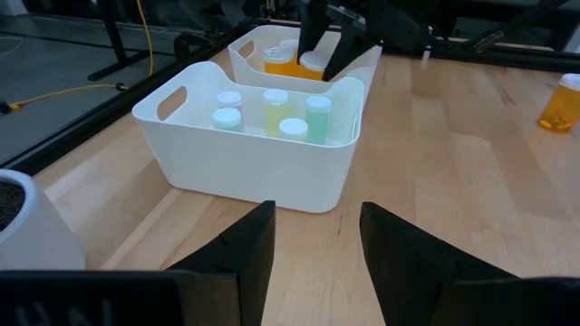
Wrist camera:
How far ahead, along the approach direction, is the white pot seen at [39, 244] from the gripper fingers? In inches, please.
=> 1.9 in forward.
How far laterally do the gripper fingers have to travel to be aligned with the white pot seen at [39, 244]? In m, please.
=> 0.161 m to the left.
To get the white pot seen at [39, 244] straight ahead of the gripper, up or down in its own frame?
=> Down.
